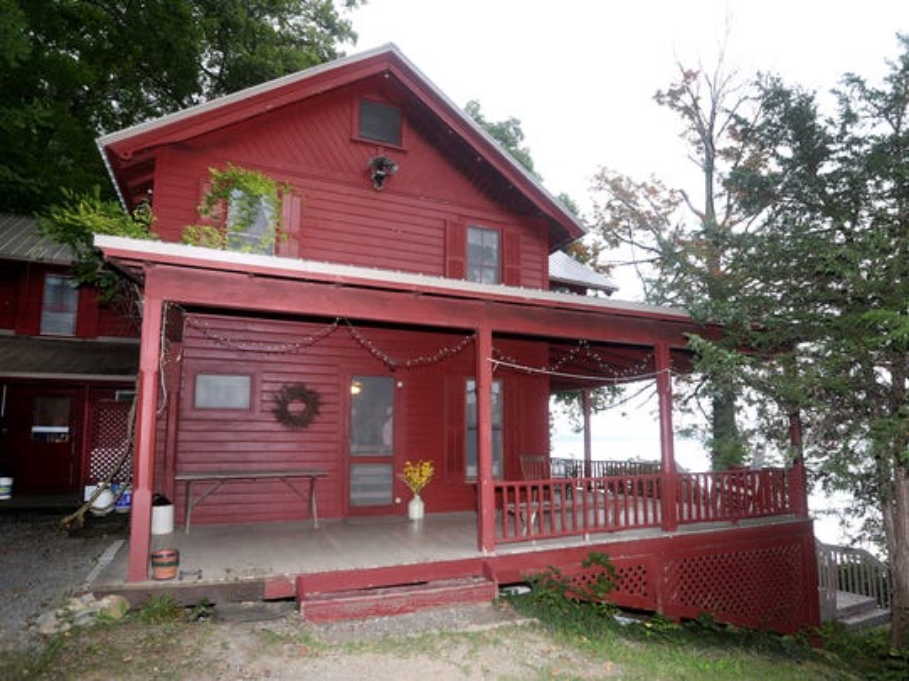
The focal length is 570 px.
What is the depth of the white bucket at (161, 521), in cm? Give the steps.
Edges: (162, 504), (162, 535)
True size ≈ 37.4 cm
Size in the image = 535 − 504 = 31 px
Depth = focal length × true size ÷ size in the image = 570 × 37.4 ÷ 31 = 687.7 cm
